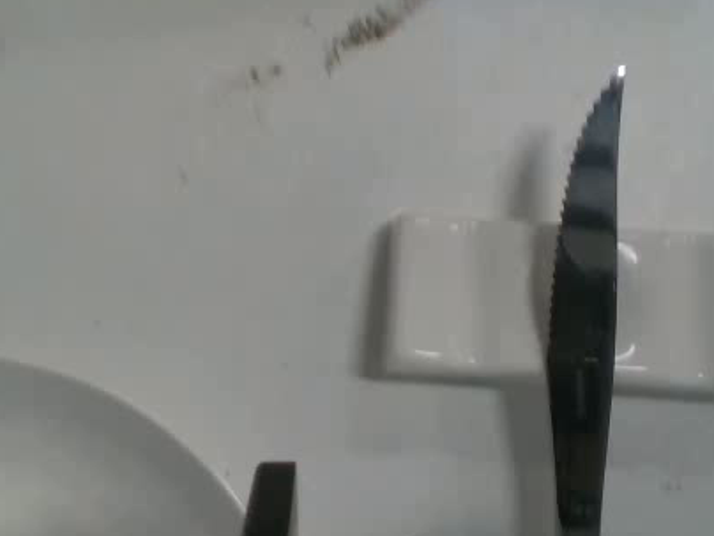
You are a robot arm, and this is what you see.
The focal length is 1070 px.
Let me know the depth of pixel [265, 305]. Answer in inches.
=> 11.5 in.
Let me know the depth of pixel [232, 315]. Answer in inches.
=> 11.5 in.
Let me know the depth of pixel [426, 306]. Answer in inches.
=> 11.1 in.
